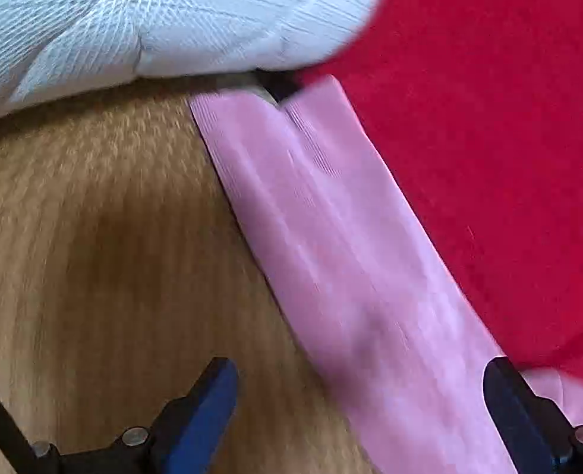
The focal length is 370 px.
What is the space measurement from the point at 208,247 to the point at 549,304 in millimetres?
289

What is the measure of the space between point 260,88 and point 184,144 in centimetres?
7.9

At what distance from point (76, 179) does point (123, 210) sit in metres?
0.03

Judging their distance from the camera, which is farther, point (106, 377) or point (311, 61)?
point (311, 61)

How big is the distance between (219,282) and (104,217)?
5.7 cm

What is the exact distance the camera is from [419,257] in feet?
0.70

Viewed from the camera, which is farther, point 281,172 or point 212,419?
point 281,172

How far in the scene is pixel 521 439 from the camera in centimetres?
6.9

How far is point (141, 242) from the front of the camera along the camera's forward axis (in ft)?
0.46

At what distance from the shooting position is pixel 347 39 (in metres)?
0.22

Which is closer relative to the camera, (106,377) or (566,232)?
(106,377)

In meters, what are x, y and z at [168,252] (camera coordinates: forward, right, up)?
(0.146, -0.051, -0.006)

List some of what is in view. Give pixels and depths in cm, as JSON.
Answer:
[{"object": "red blanket", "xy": [569, 122], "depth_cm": 22.3}, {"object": "mat", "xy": [63, 283], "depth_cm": 11.4}]

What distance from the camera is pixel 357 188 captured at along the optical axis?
0.727ft

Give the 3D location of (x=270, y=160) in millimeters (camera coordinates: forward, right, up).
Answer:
(186, -11, 39)

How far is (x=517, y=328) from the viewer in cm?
27.2

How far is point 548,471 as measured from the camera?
5.3 centimetres

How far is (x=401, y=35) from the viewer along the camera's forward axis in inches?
9.09
